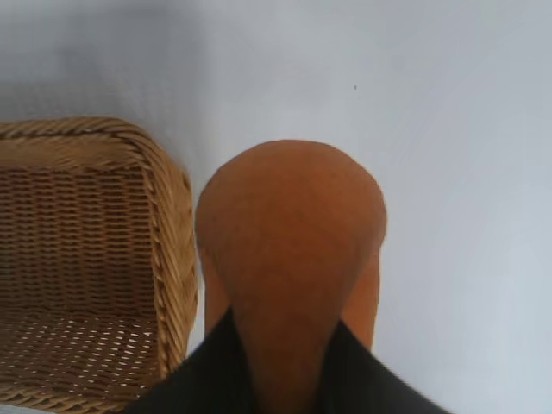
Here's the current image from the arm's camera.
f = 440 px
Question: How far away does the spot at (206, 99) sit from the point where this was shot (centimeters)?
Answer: 32 centimeters

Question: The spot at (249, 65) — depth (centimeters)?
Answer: 31 centimeters

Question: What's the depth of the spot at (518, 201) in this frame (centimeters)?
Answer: 30 centimeters

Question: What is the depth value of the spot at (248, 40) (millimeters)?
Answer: 308 millimeters

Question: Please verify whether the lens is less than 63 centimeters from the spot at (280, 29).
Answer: Yes

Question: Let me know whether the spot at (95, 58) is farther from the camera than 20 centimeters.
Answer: Yes

